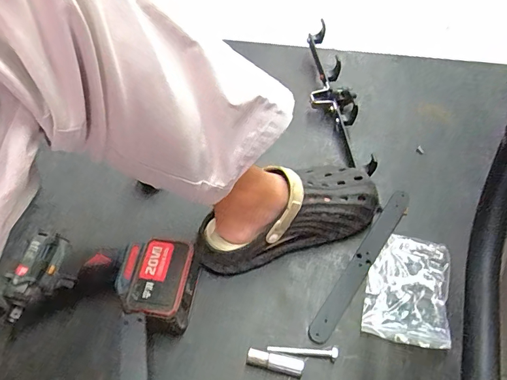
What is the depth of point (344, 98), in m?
0.75
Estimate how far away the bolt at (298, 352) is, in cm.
56.5
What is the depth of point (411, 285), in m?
0.60
